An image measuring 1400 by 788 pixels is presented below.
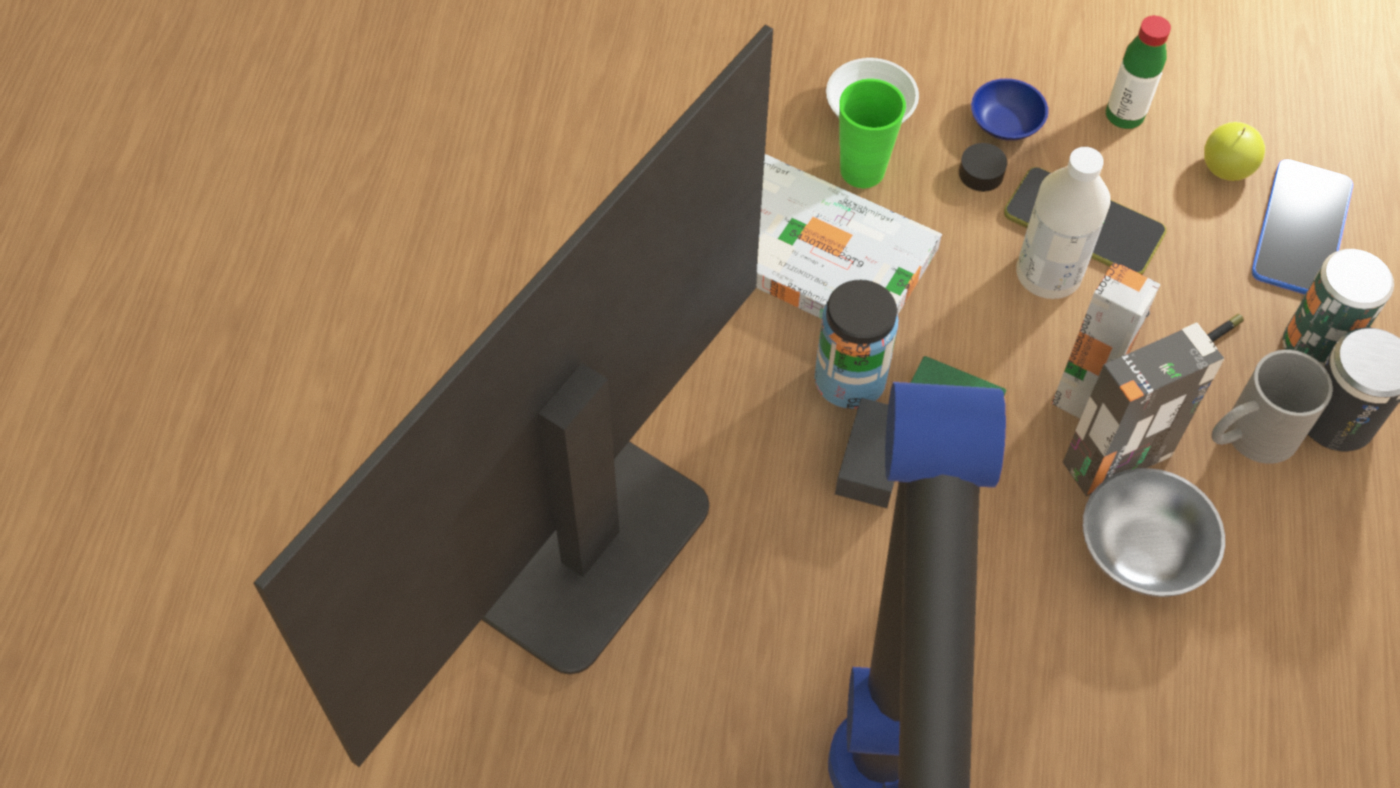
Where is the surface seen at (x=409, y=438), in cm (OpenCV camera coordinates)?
(-19.1, 2.9, 107.9)

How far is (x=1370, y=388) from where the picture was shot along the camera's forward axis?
1461 millimetres

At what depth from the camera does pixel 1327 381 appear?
1489 mm

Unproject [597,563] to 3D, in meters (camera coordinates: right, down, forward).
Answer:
(-0.092, 0.153, 1.477)

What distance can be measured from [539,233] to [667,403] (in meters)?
0.241

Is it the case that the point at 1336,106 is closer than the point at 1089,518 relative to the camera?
No

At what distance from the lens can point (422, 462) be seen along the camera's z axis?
111.6 cm

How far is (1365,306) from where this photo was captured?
1.495 m

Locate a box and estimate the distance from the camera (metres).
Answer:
(1104,333), 1.448 metres

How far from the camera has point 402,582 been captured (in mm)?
1194

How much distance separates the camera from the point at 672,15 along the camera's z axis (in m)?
1.830

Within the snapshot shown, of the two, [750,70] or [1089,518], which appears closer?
[750,70]

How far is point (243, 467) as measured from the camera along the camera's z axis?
153.5 cm

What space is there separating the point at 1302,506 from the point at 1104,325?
276mm

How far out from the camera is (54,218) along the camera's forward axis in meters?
1.680

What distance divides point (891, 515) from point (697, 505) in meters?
0.180

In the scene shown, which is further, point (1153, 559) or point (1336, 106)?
point (1336, 106)

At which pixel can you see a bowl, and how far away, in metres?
(1009, 109), 1.759 metres

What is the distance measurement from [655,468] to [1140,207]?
58.9cm
